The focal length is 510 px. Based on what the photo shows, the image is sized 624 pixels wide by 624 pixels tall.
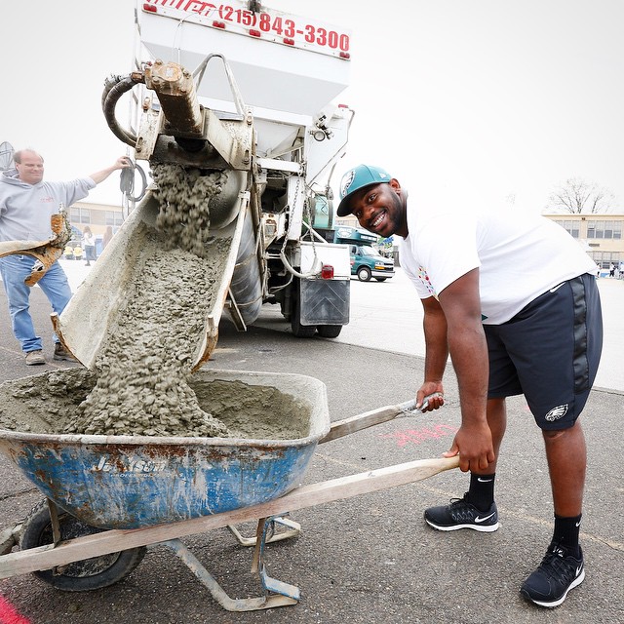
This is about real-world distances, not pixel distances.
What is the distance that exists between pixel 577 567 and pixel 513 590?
0.27 meters

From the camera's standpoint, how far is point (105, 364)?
2203 millimetres

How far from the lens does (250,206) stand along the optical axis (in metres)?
3.16

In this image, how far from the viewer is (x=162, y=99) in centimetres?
202

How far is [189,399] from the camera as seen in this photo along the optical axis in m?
2.01

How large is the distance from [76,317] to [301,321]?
4.06 m

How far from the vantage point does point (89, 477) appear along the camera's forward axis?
4.90 ft

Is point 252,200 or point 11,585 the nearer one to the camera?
point 11,585

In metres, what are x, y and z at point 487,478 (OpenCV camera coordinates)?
(0.84, 0.79, 2.42)

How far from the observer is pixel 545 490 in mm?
2814

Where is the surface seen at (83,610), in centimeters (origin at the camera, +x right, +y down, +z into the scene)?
(-81, 106, 179)

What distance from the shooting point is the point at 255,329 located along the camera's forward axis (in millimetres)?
7734

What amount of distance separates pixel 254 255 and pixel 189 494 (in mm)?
2450

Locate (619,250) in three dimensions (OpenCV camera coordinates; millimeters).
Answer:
(28796, -5796, 47312)

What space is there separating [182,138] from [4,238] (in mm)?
3225

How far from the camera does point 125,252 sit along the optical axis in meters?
2.68

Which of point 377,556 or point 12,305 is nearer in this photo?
point 377,556

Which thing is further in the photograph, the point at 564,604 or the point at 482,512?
the point at 482,512

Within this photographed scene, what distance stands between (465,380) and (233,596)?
46.9 inches

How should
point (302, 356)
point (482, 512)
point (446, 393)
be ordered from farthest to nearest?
point (302, 356), point (446, 393), point (482, 512)

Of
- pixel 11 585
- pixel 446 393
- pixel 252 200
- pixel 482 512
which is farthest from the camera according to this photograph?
pixel 446 393

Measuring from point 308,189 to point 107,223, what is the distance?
45736 mm

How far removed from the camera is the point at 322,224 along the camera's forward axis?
7410 millimetres
